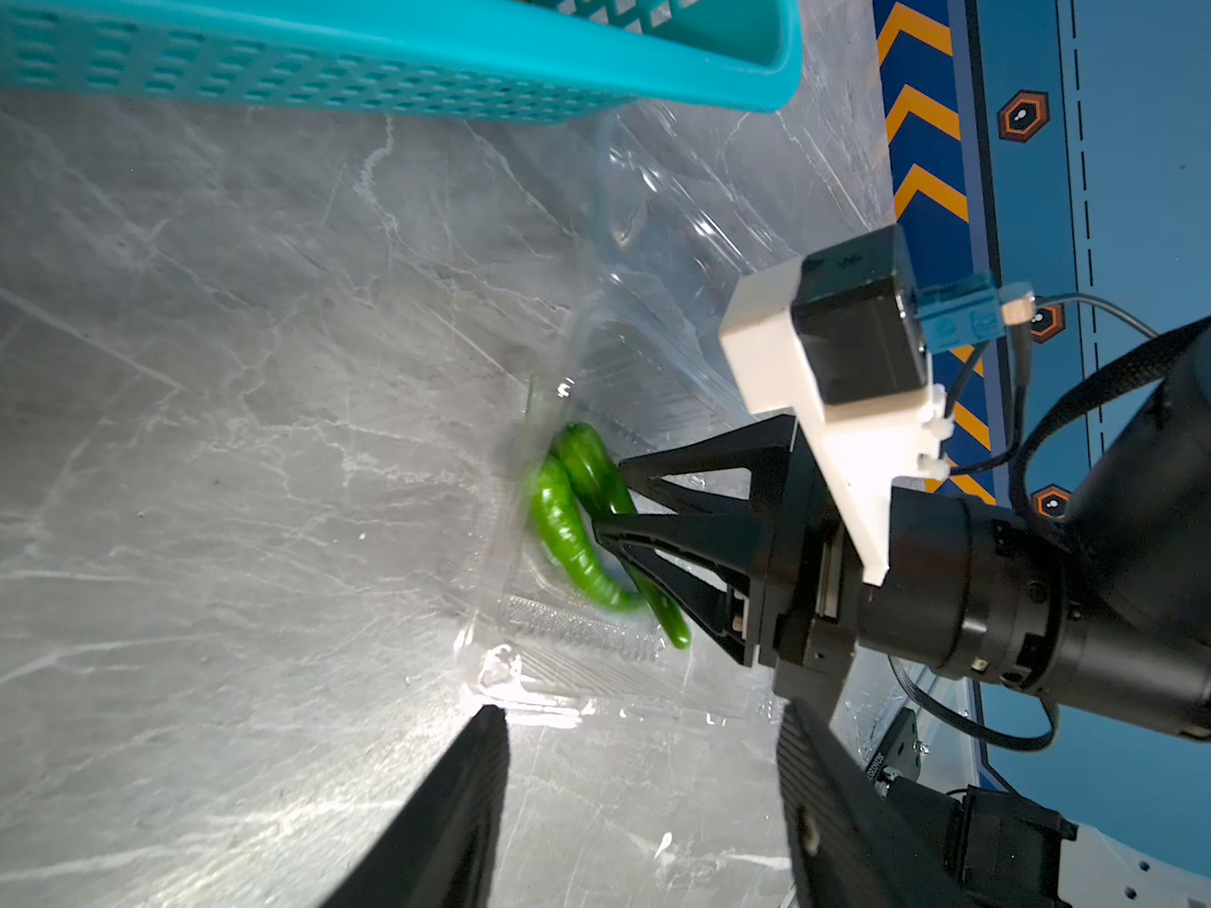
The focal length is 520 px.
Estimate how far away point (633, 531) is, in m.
0.214
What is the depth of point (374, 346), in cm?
18.3
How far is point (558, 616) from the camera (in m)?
0.234
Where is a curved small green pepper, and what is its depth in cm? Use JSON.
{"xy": [553, 509], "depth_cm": 21.9}
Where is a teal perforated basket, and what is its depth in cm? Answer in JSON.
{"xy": [424, 46], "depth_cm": 9.1}
